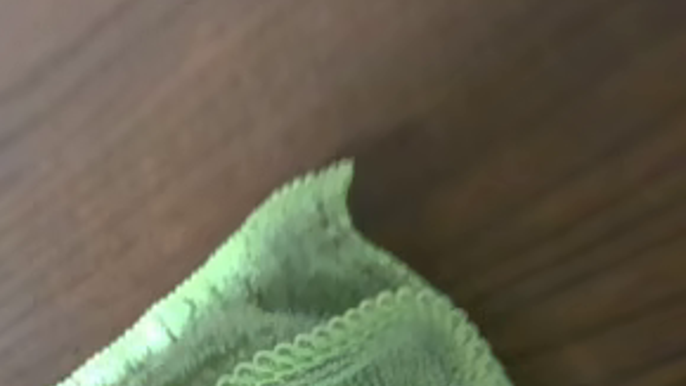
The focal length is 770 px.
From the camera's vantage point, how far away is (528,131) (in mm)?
127

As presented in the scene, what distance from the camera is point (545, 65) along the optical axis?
12.8cm

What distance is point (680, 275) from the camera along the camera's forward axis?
110mm

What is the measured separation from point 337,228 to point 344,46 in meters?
0.04

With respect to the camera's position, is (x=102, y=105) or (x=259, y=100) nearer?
(x=259, y=100)

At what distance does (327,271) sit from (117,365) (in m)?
0.06

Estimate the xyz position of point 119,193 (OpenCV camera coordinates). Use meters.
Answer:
(-0.051, 0.000, 0.175)

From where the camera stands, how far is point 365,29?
0.15m

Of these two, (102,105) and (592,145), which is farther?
(102,105)

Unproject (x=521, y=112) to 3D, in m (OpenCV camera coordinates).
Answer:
(0.029, -0.013, 0.128)

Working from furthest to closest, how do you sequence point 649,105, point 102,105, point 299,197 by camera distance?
1. point 102,105
2. point 299,197
3. point 649,105

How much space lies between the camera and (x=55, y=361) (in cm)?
17.6

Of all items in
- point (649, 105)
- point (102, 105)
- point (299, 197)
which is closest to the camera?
point (649, 105)

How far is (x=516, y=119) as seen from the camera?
128mm

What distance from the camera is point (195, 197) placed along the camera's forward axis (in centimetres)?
16.2

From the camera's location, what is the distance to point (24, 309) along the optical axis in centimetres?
18.6

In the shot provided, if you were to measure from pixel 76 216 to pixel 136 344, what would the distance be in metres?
0.04

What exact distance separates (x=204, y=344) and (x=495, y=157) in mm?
65

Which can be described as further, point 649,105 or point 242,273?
point 242,273

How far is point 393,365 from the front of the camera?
127 mm

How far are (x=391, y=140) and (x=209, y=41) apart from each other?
2.07 inches

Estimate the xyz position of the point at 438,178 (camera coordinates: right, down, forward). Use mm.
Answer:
(16, -2, 134)
